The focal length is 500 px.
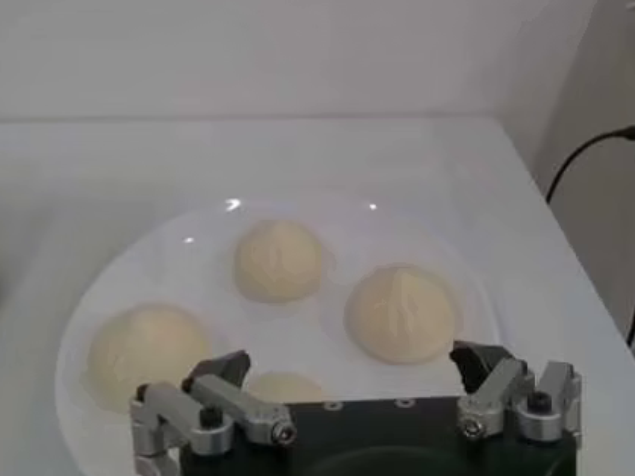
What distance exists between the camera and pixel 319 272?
0.43 metres

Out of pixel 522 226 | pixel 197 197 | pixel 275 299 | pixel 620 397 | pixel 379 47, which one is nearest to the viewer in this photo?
pixel 620 397

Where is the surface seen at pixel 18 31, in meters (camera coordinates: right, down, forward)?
(-0.364, -0.252, 0.610)

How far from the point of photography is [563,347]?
14.49 inches

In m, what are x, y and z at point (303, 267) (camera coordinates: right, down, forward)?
(-0.012, 0.025, 0.429)

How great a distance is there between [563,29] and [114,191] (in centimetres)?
56.0

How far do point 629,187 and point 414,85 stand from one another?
0.29 metres

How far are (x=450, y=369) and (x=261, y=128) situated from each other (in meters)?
0.42

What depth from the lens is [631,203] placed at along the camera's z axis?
1.943 ft

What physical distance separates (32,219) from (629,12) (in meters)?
0.68

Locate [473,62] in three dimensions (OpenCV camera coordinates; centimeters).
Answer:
(19.7, -22.1, 62.8)

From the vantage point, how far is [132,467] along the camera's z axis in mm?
292

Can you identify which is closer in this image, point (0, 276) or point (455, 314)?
point (455, 314)

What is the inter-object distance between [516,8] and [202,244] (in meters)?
0.46

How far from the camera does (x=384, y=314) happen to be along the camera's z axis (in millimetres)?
369

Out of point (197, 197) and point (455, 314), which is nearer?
point (455, 314)

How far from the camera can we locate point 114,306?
0.40 metres

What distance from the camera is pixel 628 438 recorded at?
1.021 feet

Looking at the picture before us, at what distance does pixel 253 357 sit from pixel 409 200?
0.24 m

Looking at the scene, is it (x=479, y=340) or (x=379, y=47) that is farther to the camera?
(x=379, y=47)

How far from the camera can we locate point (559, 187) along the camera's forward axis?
0.68 m

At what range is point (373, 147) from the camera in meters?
0.61

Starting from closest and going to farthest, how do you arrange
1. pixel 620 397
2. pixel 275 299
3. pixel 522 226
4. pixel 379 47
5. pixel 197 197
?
1. pixel 620 397
2. pixel 275 299
3. pixel 522 226
4. pixel 197 197
5. pixel 379 47
